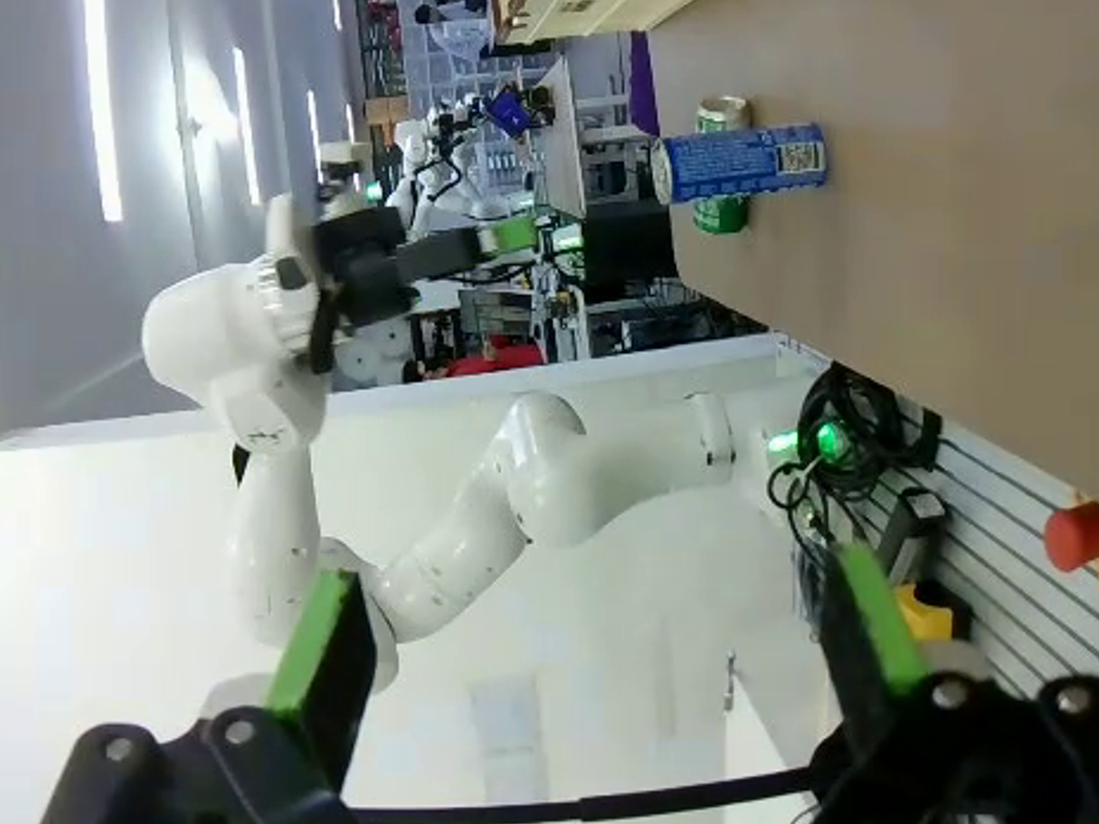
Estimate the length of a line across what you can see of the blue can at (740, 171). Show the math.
True span: about 4.8 cm
Opposite edges: (736, 131), (743, 195)
Apparent span = sqrt((743 - 736)^2 + (195 - 131)^2) = 64 px
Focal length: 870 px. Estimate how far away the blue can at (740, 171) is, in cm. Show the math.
Distance from the camera = focal length * true span / apparent span = 870 * 4.8 / 64 = 65.2 cm
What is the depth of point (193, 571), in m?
1.13
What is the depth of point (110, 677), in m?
1.14
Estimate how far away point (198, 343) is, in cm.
65.0
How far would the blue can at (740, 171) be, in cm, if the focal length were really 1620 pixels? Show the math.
Distance from the camera = focal length * true span / apparent span = 1620 * 4.8 / 64 = 121.5 cm
